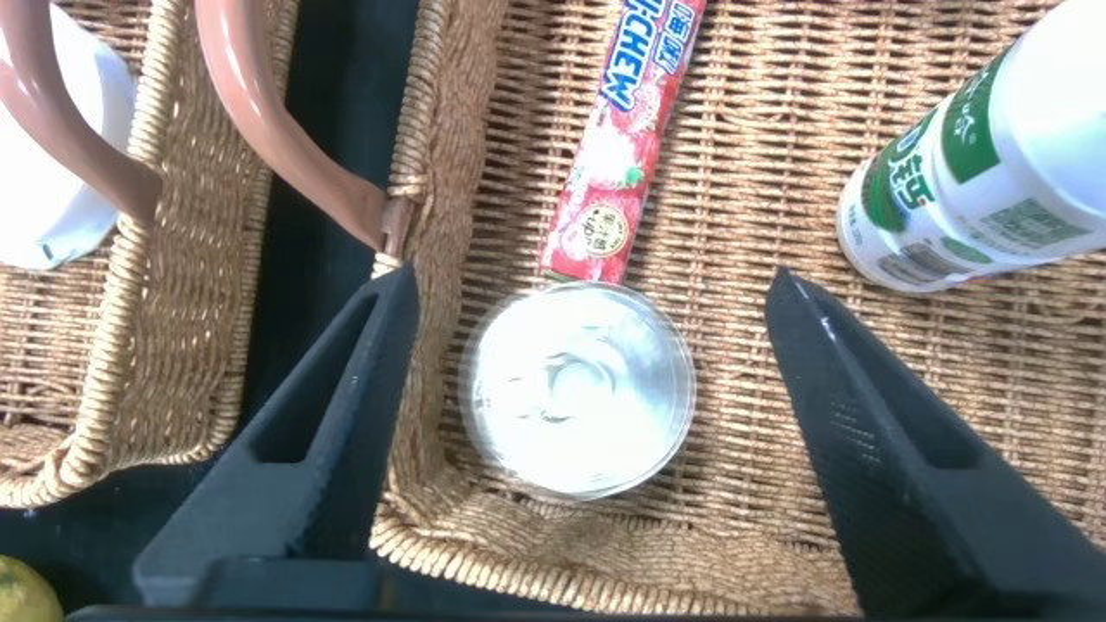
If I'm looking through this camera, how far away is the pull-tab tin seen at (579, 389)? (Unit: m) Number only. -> 0.177
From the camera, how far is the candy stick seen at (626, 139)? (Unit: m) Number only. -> 0.202
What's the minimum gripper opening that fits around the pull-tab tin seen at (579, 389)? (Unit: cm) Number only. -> 7.2
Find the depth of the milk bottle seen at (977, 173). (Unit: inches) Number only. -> 5.0
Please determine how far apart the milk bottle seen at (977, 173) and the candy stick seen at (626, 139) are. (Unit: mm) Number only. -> 107
